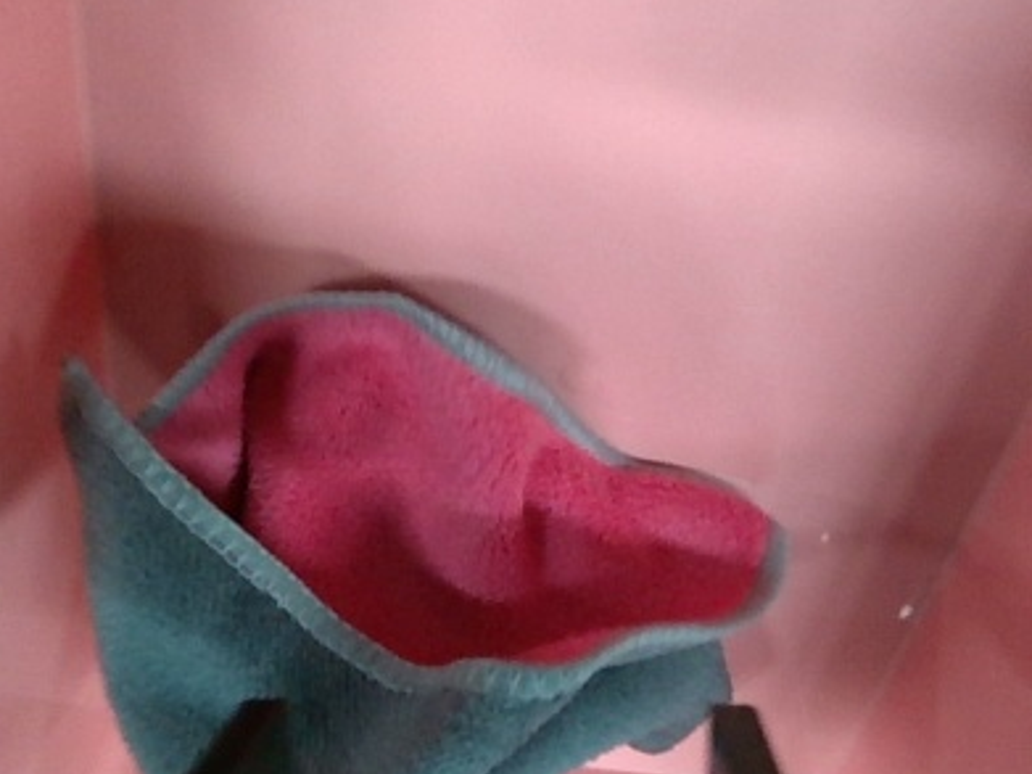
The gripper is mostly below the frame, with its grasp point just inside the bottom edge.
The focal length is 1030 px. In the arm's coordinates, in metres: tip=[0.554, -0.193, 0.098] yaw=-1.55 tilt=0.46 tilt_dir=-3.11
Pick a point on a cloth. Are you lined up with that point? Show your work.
Cloth: pixel (434, 508)
Where the gripper would land: (509, 688)
Gap right in the picture ≈ -0.019 m
Gap up in the picture ≈ -0.011 m, after correcting for the viewing angle (in raw pixels, the point is above the landing spot)
Picture right, in the arm's axes = (cos(yaw), sin(yaw)) = (cos(-1.55), sin(-1.55)) = (0.021, -1.000)
Picture up, in the arm's axes = (-sin(yaw), cos(yaw)) = (1.000, 0.021)
Move = gap right × picture right + gap up × picture up = -0.019 × (0.021, -1.000) + (-0.011) × (1.000, 0.021) = (-0.011, 0.019) m
New position = tip + move = (0.554, -0.193) + (-0.011, 0.019) = (0.543, -0.174) m
Length of the move = √((-0.011)² + 0.019²) = 0.022 m
Lined up (within 0.02 m)? 0.022 ≥ 0.02, so no
